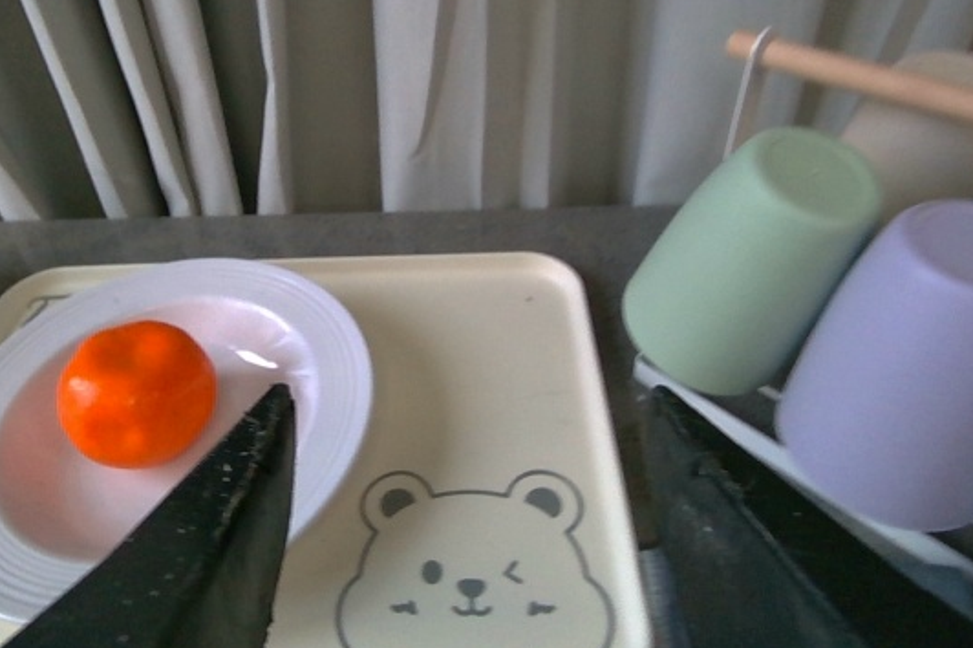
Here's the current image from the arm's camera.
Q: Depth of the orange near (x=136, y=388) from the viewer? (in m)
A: Approximately 0.340 m.
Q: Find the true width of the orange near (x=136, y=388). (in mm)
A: Something like 74 mm.
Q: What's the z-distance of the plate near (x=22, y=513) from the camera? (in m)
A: 0.336 m or so.
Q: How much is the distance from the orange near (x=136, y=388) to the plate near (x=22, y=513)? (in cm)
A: The distance is about 7.8 cm.
